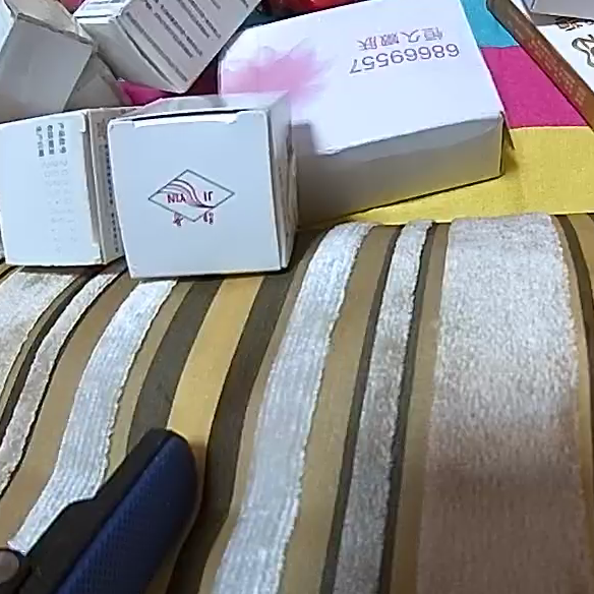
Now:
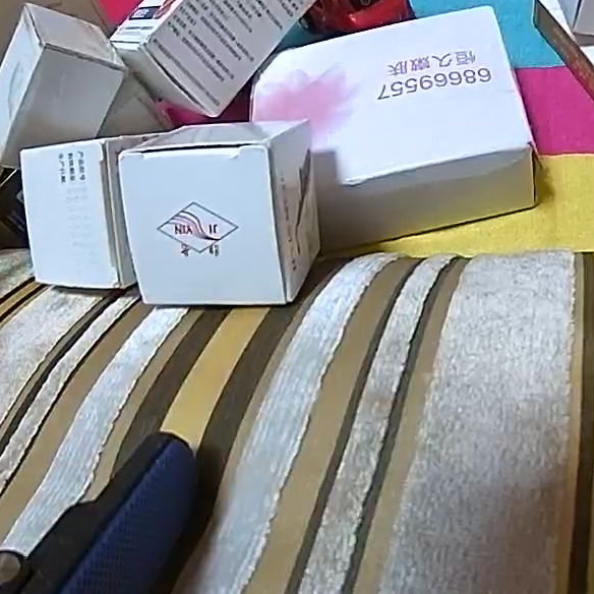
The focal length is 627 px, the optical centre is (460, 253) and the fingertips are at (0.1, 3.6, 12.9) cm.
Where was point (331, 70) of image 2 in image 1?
[299, 46]
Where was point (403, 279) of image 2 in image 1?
[392, 239]
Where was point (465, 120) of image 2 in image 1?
[437, 92]
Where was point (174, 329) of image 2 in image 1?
[166, 300]
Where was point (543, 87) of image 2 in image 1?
[500, 66]
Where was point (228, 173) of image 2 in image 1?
[224, 138]
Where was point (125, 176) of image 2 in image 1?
[114, 145]
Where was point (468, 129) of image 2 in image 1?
[440, 101]
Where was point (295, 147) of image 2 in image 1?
[280, 117]
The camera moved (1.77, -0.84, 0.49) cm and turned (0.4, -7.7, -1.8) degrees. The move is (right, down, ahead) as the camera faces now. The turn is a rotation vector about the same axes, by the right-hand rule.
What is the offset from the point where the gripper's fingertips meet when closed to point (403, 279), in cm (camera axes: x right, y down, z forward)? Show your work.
In image 1: (392, 239)
Lens distortion: small
Corrected for the turn = (392, 239) rotated by (-0.4, 7.7, 1.8) degrees = (477, 243)
Parallax in x = 477 − 403 = 74 px
Pixels from centre = 477 − 460 = 17 px
Depth = (focal length × move right − pixels from centre × move ahead) / parallax = (627 × 1.77 − 17 × 0.49) / 74 = (1109.79 − 8.33) / 74 = 1101.46 / 74 = 14.9 cm
Right of the camera = (x − centre x) × depth / focal length = (403 − 460) × 14.9 / 627 = -1.4 cm
Down from the camera = (y − centre y) × depth / focal length = (279 − 253) × 14.9 / 627 = 0.6 cm
From the fingertips = (right, down, depth) − fingertips = (-1.4, 0.6, 14.9) − (0.1, 3.6, 12.9) = (-1.5, -3.0, 2.0) cm
Would the fingertips close on that exact spot? no
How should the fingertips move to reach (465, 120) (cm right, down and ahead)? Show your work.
In image 1: (437, 92)
Lens distortion: small
Corrected for the turn = (437, 92) rotated by (-0.4, 7.7, 1.8) degrees = (526, 97)
Parallax in x = 526 − 465 = 61 px
Pixels from centre = 526 − 460 = 66 px
Depth = (focal length × move right − pixels from centre × move ahead) / parallax = (627 × 1.77 − 66 × 0.49) / 61 = (1109.79 − 32.34) / 61 = 1077.45 / 61 = 17.7 cm
Right of the camera = (x − centre x) × depth / focal length = (465 − 460) × 17.7 / 627 = 0.1 cm
Down from the camera = (y − centre y) × depth / focal length = (120 − 253) × 17.7 / 627 = -3.8 cm
From the fingertips = (right, down, depth) − fingertips = (0.1, -3.8, 17.7) − (0.1, 3.6, 12.9) = (0.0, -7.4, 4.8) cm
Would the fingertips close on that exact spot? no
